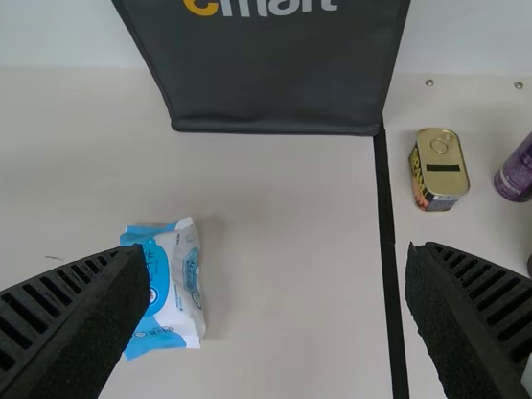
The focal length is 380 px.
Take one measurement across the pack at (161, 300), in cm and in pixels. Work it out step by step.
True size ≈ 14.7 cm
Endpoints: (156, 224), (165, 348)
Size in pixels = √((165 - 156)² + (348 - 224)²) = 124 px
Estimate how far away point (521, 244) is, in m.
0.474
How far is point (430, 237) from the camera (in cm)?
47.6
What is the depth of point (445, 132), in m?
0.486
